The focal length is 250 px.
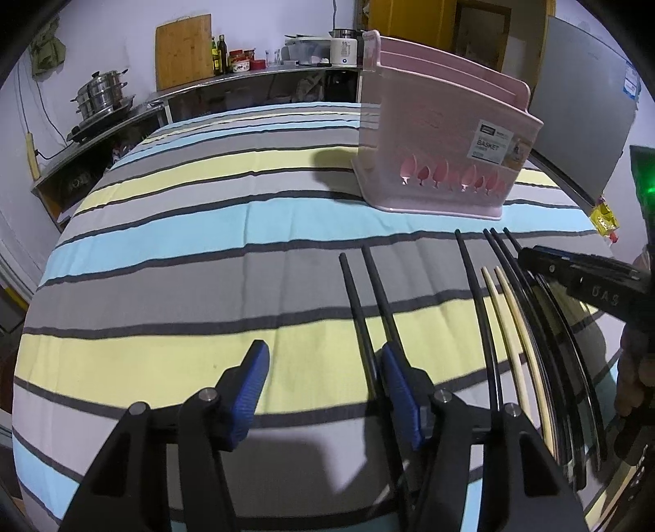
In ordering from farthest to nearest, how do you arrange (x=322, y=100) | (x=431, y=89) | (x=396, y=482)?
(x=322, y=100) > (x=431, y=89) > (x=396, y=482)

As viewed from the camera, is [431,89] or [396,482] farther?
[431,89]

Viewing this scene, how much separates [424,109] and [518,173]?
11.3cm

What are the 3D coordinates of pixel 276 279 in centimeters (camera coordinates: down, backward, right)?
(-0.1, -14.3, -2.7)

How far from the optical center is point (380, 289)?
5.60 inches

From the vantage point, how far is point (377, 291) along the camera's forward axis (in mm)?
141

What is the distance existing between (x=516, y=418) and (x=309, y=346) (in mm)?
97

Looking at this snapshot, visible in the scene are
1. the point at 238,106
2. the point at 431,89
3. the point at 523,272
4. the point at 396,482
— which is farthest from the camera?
the point at 238,106

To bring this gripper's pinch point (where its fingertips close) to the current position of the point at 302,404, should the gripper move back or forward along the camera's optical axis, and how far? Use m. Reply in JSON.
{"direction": "back", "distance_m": 0.027}

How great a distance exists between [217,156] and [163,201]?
0.085 metres

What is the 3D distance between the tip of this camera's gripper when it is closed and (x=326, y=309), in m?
0.020

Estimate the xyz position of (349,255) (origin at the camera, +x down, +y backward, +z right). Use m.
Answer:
(-0.016, -0.156, 0.016)

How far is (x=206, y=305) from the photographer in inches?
5.17

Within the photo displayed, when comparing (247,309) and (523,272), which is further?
(523,272)

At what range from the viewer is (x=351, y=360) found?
0.117m

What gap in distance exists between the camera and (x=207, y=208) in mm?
181

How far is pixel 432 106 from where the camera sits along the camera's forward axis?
0.121 meters

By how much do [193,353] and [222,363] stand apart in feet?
0.057

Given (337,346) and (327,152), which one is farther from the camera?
(327,152)

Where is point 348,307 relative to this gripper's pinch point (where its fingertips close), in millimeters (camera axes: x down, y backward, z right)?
(-21, -4, 14)

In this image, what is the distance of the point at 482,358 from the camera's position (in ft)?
0.382

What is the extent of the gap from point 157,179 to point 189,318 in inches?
7.42

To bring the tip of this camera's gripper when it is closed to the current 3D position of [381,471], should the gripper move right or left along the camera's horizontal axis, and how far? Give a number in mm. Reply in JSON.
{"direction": "right", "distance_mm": 25}

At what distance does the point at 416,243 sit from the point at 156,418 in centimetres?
17.4

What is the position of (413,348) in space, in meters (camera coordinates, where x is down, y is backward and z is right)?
(0.035, -0.121, 0.046)

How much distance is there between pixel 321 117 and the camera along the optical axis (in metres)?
0.327

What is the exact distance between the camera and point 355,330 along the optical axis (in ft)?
0.415
